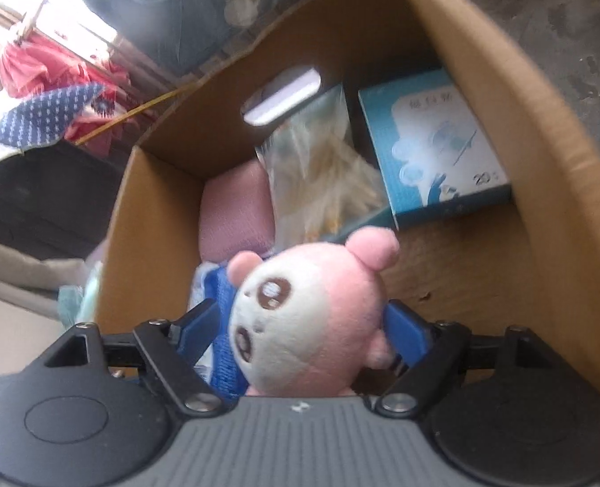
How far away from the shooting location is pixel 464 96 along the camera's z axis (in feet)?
0.538

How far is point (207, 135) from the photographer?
0.269m

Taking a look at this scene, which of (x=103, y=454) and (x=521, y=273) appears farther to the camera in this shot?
(x=521, y=273)

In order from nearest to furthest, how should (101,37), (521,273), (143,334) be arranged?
(143,334)
(521,273)
(101,37)

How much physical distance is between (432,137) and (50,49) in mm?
1643

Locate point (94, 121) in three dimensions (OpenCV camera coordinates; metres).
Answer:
(-0.990, -0.575, 1.287)

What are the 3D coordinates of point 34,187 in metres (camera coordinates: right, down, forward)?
(-0.710, -0.140, 0.664)

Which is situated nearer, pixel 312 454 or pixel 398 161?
pixel 312 454

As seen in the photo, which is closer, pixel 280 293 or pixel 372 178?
pixel 280 293

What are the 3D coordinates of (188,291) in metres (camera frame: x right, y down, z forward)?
(-0.094, 0.041, 0.266)

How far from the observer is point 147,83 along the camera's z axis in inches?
51.80

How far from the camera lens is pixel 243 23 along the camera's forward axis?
1046 mm

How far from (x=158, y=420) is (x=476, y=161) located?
167 millimetres

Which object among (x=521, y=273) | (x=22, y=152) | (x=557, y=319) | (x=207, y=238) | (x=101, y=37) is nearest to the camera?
(x=557, y=319)

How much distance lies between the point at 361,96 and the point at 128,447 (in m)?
0.215

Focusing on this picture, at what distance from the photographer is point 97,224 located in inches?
32.10

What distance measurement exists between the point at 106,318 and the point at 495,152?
26.5 centimetres

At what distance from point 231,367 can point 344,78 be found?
0.698 feet

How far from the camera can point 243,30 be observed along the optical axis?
107.5cm

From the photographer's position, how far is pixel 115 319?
0.684ft

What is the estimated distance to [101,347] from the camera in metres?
0.073

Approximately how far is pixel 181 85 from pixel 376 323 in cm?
154.0

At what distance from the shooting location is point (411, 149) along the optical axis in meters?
0.168
